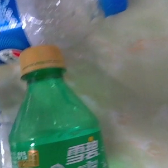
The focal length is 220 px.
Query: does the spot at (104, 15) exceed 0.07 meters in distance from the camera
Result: yes
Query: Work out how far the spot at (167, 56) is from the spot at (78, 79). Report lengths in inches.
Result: 2.8 inches
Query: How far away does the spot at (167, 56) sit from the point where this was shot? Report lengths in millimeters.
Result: 169 millimeters
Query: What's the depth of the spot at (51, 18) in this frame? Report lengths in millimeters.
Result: 144 millimeters
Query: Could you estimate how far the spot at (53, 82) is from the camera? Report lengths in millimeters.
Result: 140 millimeters
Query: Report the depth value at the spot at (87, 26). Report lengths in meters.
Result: 0.167 meters
